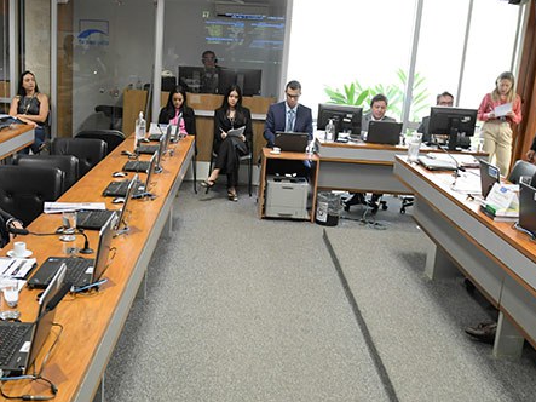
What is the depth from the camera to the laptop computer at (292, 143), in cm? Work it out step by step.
Edge pixels: (274, 141), (309, 143)
Real size across the line of sight ≈ 37.1 cm
Size in pixels = √((309 - 274)² + (143 - 141)²) = 35 px
Focal length ≈ 690 px
Distance from the camera = focal length · real size / size in pixels = 690 · 37.1 / 35 = 731.4 cm
